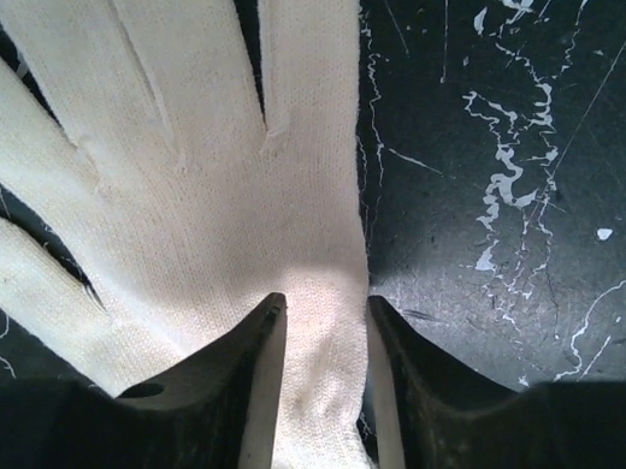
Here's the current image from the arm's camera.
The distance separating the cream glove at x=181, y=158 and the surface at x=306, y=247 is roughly 47 mm.
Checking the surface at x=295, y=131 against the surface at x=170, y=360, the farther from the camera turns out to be the surface at x=170, y=360.
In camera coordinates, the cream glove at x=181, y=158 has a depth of 143 mm.
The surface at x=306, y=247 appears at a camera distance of 151 mm.
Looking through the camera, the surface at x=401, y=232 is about 150 mm away.
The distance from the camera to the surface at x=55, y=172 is 145 mm.
